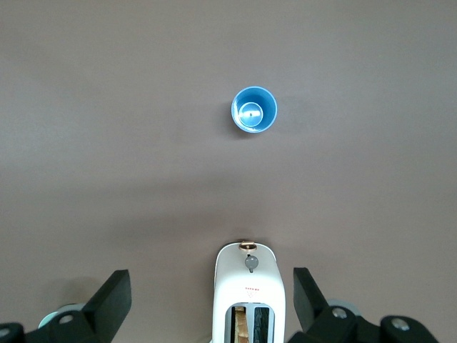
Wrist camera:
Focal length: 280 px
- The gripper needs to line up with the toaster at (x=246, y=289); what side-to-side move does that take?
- 4.3 cm right
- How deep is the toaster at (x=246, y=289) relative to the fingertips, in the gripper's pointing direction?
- Approximately 30.7 cm
